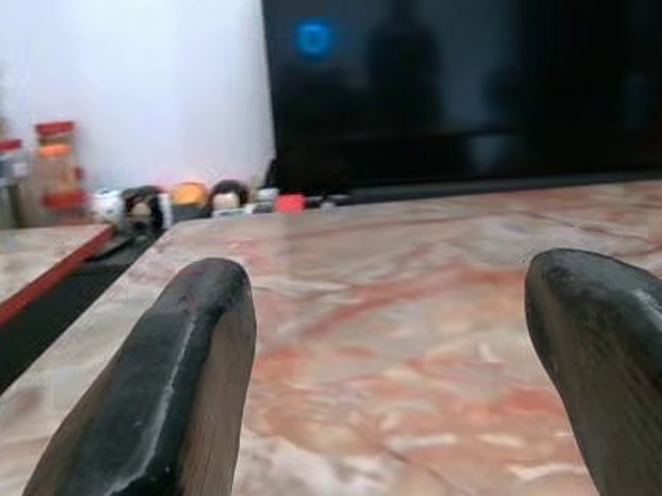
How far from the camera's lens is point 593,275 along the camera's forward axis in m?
0.085

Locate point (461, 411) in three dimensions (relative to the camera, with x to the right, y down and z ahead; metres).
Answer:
(0.073, 0.091, 0.351)

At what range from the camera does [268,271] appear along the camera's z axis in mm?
634

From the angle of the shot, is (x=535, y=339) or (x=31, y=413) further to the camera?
(x=31, y=413)

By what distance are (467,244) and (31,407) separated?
0.442 metres

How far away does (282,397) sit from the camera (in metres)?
0.384

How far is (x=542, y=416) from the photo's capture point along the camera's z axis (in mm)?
339

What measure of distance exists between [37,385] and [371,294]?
0.878 ft

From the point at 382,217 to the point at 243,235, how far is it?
0.606 feet

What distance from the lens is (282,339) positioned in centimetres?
46.8

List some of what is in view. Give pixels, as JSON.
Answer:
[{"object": "dark TV screen", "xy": [497, 37]}]

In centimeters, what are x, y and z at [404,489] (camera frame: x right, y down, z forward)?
(3.4, 11.1, 29.2)

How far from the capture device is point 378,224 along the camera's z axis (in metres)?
0.796

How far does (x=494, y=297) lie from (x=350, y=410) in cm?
20.1

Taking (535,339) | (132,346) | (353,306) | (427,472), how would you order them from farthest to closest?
(353,306), (427,472), (535,339), (132,346)

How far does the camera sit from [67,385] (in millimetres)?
423

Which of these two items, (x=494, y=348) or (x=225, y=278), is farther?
(x=494, y=348)

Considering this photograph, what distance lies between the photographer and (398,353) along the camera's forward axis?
42.8 centimetres
